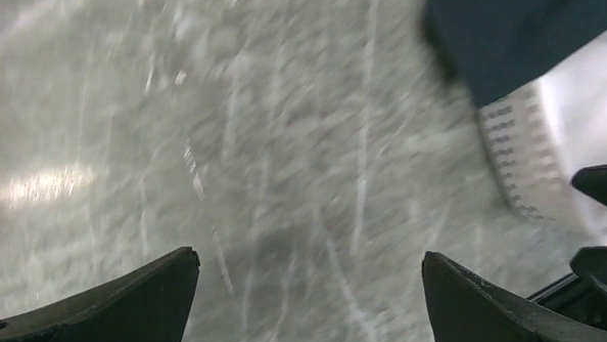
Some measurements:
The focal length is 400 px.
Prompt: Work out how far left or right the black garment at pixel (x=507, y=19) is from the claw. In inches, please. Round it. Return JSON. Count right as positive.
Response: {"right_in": 5}

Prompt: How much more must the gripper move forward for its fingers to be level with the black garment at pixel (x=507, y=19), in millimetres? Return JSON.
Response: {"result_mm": 194}

